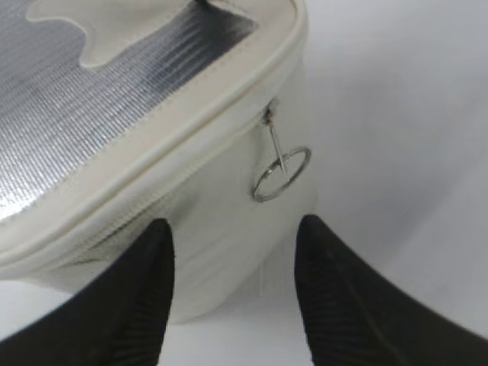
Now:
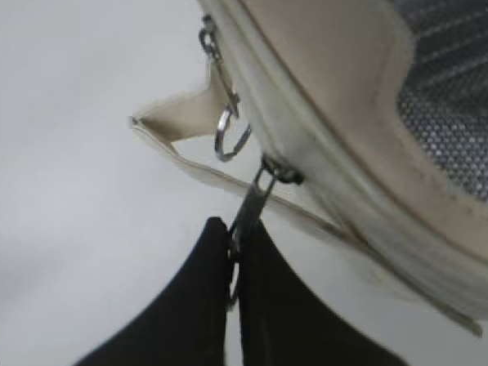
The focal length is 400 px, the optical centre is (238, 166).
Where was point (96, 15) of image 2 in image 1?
out of view
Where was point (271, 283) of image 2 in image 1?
on the gripper
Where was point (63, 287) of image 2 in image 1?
out of view
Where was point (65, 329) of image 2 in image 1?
out of view
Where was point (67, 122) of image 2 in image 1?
out of view
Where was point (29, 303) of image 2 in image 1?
out of view
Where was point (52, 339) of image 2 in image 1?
out of view
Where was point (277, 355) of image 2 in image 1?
on the gripper
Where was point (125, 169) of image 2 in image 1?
out of view
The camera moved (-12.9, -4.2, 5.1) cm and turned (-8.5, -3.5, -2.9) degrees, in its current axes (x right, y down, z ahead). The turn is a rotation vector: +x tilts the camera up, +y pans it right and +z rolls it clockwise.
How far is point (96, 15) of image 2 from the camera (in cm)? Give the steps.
Match in image 1: out of view, so can't triangulate
Depth: about 33.0 cm
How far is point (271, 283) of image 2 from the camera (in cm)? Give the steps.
Match in image 1: it moves with the camera, so can't triangulate
Depth: about 8.2 cm
